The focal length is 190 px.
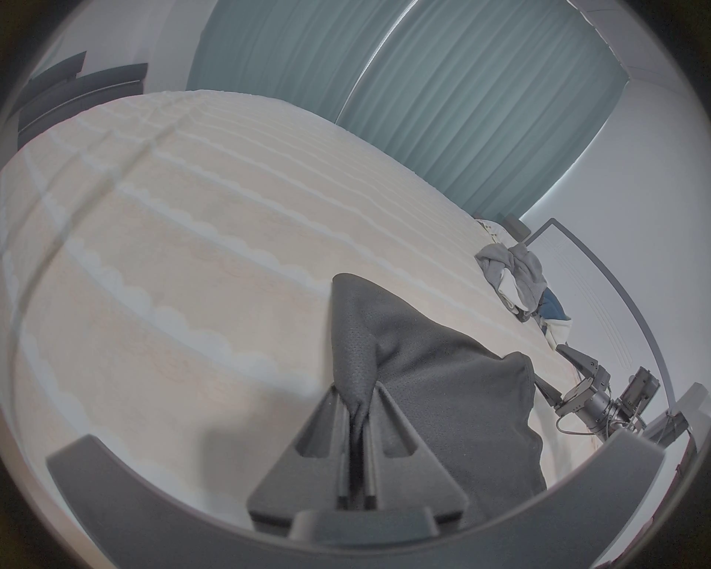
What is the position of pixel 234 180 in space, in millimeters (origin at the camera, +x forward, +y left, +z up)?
(180, 137, 118)

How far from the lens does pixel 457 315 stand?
0.793ft

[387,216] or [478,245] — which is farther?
[478,245]

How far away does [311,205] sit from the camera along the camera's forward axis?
0.732 feet

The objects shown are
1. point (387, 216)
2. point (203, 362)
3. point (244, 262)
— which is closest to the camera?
point (203, 362)

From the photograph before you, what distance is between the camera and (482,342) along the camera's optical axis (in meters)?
0.236

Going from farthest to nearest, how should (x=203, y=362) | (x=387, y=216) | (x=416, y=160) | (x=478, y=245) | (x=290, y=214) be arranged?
(x=416, y=160) > (x=478, y=245) > (x=387, y=216) > (x=290, y=214) > (x=203, y=362)

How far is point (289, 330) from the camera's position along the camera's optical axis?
12.0 centimetres

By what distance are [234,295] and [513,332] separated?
1.557 ft

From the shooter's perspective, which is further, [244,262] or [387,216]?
[387,216]

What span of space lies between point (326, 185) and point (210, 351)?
0.896 ft

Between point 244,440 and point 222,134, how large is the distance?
16.08 inches

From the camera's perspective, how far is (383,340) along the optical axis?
0.426ft

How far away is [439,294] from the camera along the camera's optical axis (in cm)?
24.8

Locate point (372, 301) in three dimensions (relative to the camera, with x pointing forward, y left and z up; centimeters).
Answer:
(14.4, -1.3, -1.2)

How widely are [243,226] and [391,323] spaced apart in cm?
14.8

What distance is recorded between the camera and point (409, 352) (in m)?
0.136

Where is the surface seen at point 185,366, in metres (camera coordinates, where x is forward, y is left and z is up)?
(0.075, 0.088, -0.042)

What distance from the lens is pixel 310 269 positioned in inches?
6.35

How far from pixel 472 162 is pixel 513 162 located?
361mm

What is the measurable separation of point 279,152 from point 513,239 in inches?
52.49

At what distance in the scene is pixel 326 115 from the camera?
1.116 meters

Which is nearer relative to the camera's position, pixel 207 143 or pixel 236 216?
pixel 236 216
